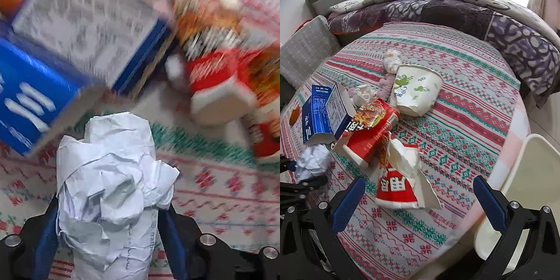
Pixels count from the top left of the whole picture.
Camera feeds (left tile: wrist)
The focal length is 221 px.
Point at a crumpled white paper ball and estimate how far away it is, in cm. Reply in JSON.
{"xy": [115, 204], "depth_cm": 8.6}
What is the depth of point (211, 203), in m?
0.144
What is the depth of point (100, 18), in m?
0.122
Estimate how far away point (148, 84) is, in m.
0.154
